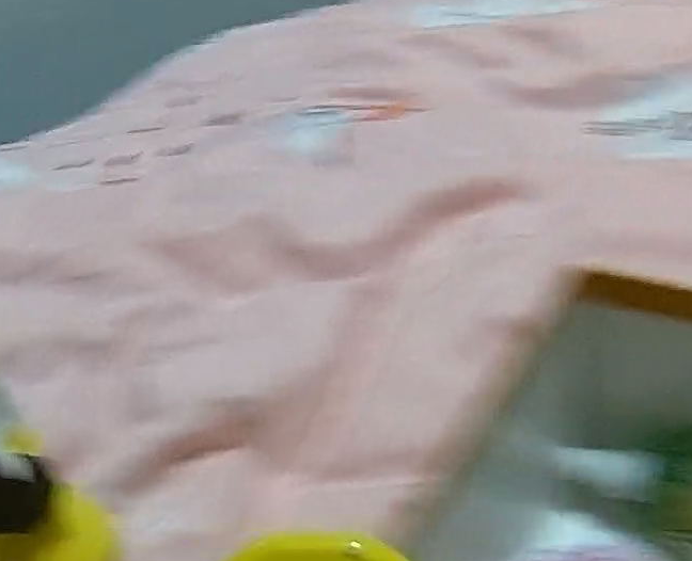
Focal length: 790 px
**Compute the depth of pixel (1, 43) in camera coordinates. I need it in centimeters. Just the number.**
133.8

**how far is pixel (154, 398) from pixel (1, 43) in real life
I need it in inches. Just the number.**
47.8

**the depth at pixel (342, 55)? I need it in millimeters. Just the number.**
718

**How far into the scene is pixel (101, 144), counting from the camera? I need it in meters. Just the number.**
0.620

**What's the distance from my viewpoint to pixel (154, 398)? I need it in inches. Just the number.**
14.7

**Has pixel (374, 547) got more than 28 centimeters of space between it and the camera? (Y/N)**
N

